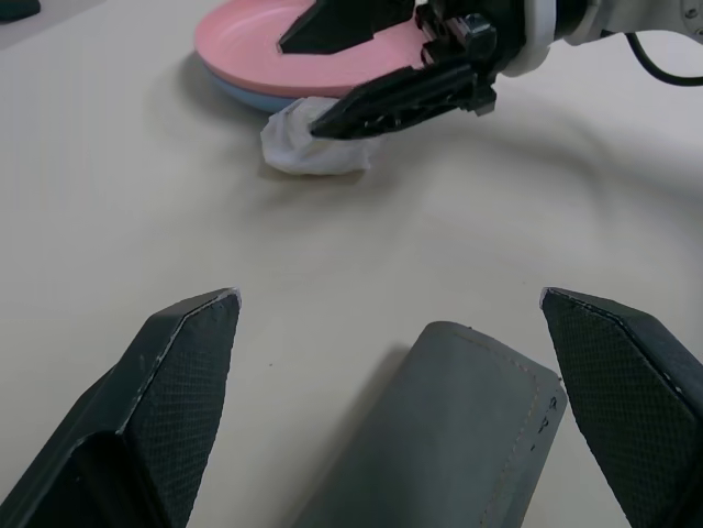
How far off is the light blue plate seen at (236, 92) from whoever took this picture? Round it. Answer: 31 cm
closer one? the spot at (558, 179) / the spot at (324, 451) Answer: The spot at (324, 451)
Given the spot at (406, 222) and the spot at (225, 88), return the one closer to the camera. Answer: The spot at (406, 222)
